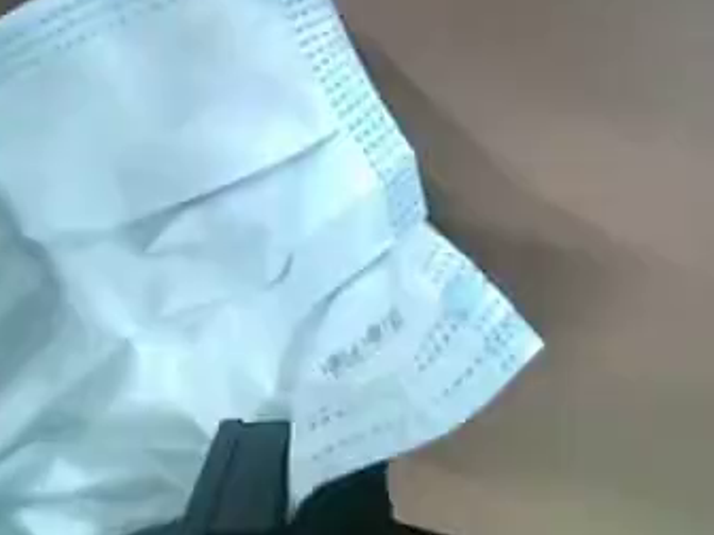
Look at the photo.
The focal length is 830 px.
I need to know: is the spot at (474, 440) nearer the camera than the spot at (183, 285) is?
nope
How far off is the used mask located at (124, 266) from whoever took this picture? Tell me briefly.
Close to 16.3 centimetres.
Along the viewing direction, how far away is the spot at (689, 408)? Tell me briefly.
Depth: 18.5 centimetres.
